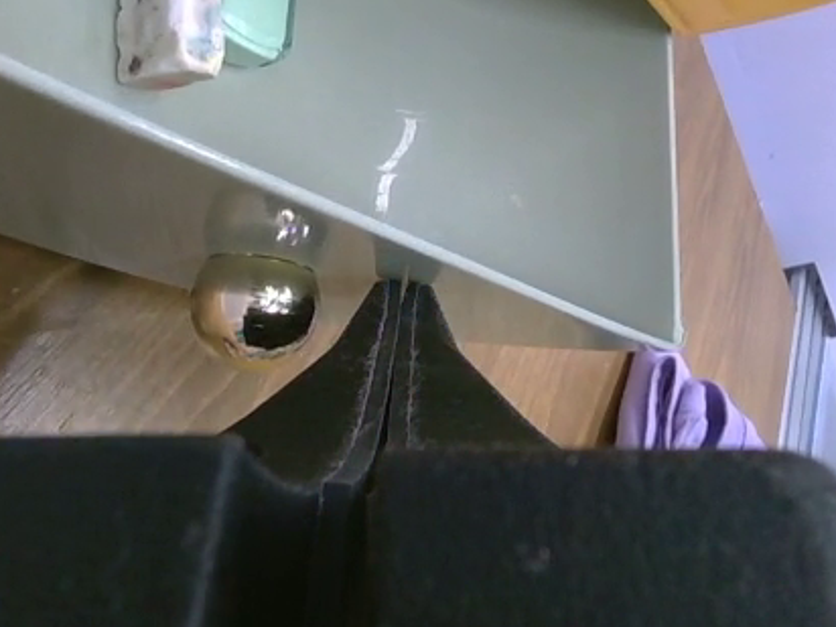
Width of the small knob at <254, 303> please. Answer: 2.1 cm.
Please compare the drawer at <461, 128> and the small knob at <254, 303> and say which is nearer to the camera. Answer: The small knob.
